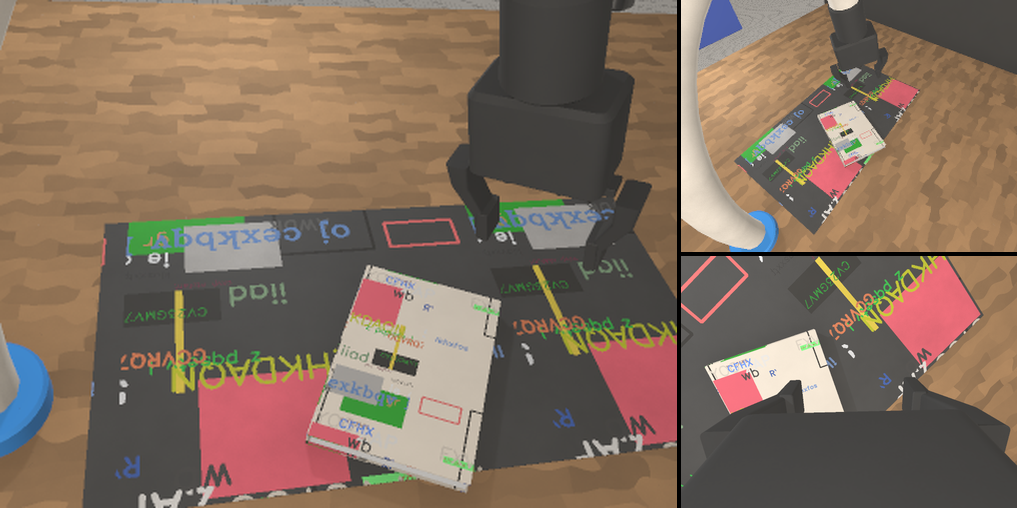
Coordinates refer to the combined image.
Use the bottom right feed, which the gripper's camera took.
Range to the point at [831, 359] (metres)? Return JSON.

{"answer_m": 0.276}

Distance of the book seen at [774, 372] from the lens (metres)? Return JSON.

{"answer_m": 0.253}

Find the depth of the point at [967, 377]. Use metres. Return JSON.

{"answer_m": 0.327}

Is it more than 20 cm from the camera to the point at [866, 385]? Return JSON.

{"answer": true}

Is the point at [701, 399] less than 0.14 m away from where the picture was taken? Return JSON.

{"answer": false}

